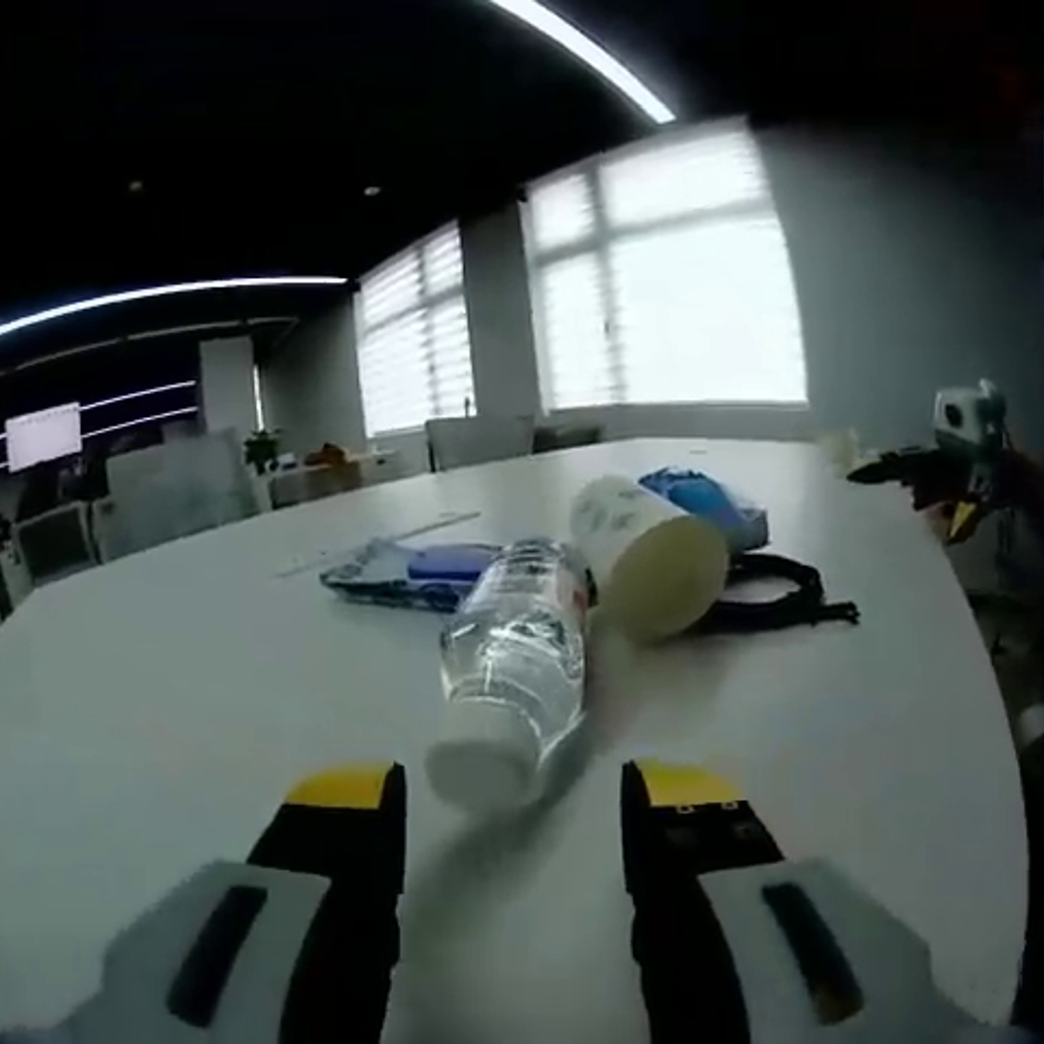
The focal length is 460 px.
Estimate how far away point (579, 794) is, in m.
0.145
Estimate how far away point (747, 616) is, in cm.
24.6
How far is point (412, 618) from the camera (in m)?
0.312
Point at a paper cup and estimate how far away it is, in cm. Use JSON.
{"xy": [655, 555], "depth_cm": 21.2}
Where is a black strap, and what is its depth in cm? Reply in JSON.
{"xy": [801, 607], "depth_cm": 24.2}
